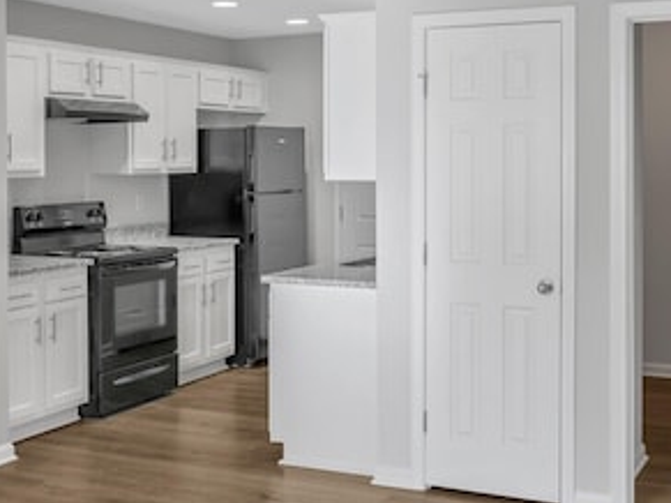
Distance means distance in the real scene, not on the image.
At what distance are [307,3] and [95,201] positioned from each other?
6.52ft

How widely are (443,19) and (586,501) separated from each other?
218 centimetres

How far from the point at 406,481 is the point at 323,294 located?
3.17ft

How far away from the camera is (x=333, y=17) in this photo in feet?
16.2

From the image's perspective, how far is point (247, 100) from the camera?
25.7 feet

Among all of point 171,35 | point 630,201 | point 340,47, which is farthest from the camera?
point 171,35

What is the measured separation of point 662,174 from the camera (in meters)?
6.81

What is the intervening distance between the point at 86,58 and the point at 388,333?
2.82 m

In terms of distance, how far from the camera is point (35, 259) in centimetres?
588

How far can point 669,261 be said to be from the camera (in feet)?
22.3

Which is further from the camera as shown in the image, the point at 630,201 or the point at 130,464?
the point at 130,464

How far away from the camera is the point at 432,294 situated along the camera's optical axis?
180 inches

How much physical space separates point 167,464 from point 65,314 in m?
1.21

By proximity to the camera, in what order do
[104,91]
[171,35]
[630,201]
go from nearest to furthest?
[630,201] → [104,91] → [171,35]

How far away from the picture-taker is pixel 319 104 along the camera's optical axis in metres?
7.84

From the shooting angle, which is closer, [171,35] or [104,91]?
[104,91]

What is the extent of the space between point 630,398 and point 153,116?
392 cm

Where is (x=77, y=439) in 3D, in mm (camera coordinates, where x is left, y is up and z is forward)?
(1407, -1017, 5627)

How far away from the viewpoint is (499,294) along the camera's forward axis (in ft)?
14.5

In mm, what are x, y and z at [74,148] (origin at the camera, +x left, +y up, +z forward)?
(1738, 691, 6710)

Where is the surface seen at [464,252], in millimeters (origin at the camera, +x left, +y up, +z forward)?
(-583, -3, 4489)

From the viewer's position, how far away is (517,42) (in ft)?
14.0
